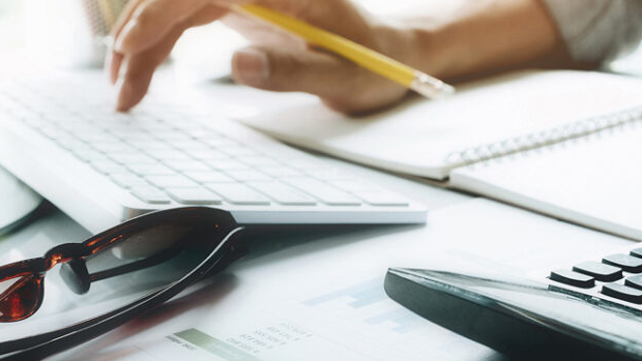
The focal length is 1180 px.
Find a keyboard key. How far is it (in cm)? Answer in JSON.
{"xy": [323, 191], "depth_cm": 44.9}
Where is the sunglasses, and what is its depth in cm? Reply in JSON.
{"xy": [84, 284], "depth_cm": 37.8}
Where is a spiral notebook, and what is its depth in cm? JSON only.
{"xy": [591, 150], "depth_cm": 52.3}
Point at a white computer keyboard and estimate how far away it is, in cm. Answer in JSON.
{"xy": [151, 157], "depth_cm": 46.9}
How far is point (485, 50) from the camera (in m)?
0.683
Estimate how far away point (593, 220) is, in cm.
44.4
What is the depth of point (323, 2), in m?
0.615
